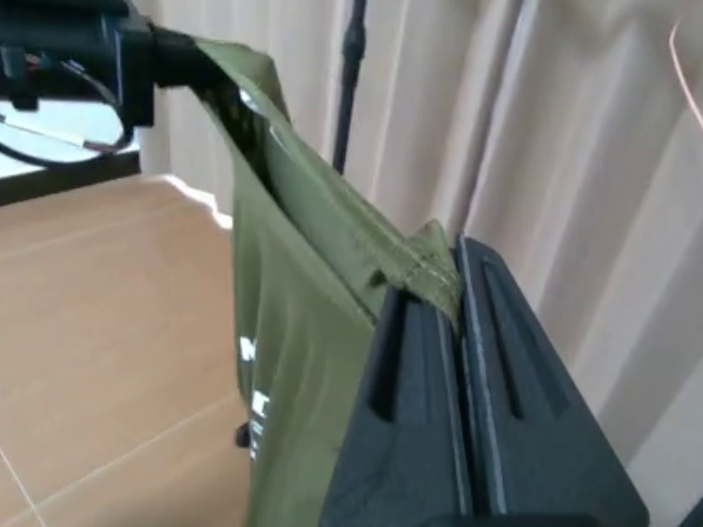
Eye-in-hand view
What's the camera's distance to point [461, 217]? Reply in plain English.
From where the picture was taken, point [461, 217] is about 100.2 centimetres away.

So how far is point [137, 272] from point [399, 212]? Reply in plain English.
The 3D distance between point [137, 272] and point [399, 212] comes to 82.0 centimetres.

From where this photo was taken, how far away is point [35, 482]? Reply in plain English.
By my estimate, point [35, 482] is 103.7 centimetres from the camera.

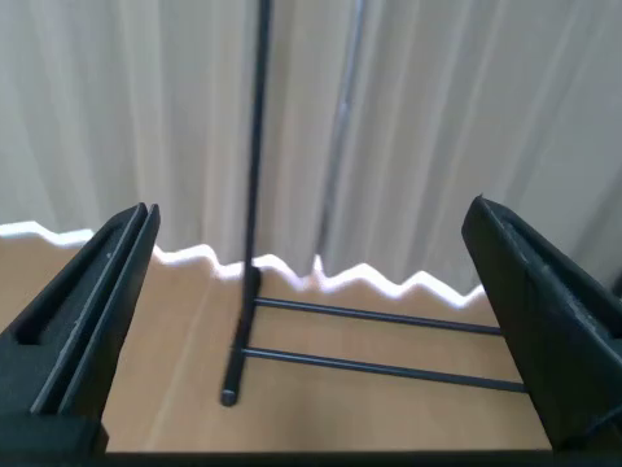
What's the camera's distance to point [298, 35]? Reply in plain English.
From where the picture was taken, point [298, 35] is about 86.6 centimetres away.

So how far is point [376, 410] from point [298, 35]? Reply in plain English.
The 3D distance between point [376, 410] and point [298, 35] comes to 78.1 centimetres.

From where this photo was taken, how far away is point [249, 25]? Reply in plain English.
By my estimate, point [249, 25] is 81.3 centimetres from the camera.

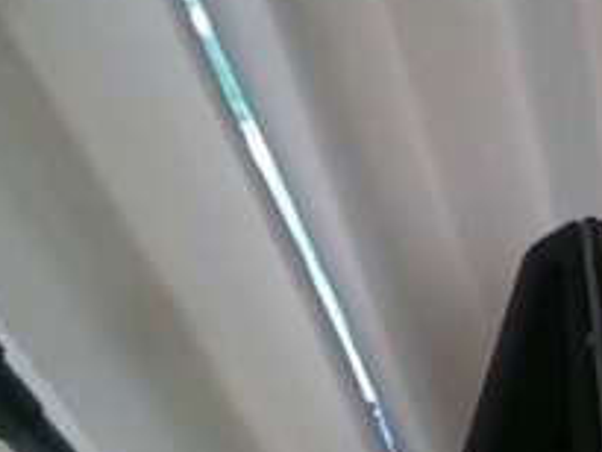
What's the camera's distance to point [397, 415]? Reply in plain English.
From where the picture was taken, point [397, 415] is about 90.2 centimetres away.

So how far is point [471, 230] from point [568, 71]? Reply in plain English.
The 3D distance between point [471, 230] and point [568, 71] comes to 16.7 centimetres.

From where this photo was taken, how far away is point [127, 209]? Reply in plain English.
By my estimate, point [127, 209] is 76.5 centimetres from the camera.

